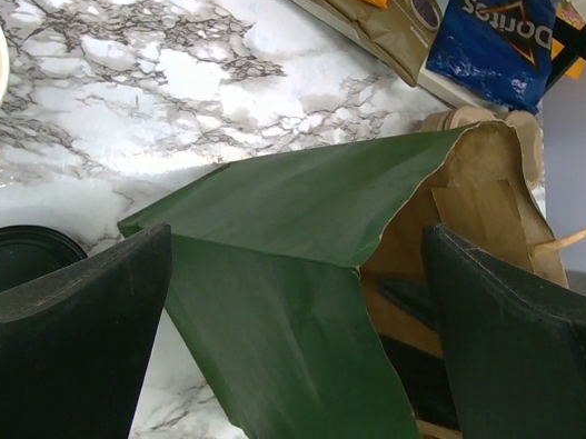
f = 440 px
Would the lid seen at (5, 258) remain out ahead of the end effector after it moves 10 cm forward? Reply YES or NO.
NO
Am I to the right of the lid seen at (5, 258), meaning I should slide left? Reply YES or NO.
YES
